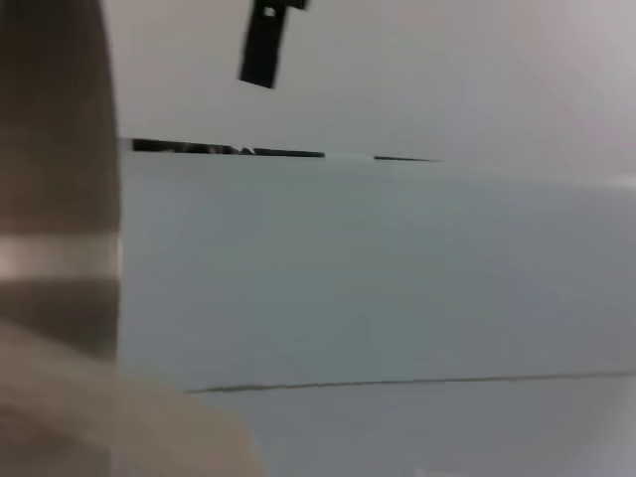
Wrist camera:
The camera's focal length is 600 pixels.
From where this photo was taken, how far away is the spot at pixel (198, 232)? About 0.736 m from the camera.
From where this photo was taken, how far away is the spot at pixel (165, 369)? About 0.586 m from the camera.
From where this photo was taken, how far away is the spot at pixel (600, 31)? About 0.789 m from the camera.
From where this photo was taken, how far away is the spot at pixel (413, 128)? About 0.858 m from the camera.
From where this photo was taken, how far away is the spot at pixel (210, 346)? About 0.612 m from the camera.
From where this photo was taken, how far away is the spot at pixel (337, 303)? About 0.674 m from the camera.
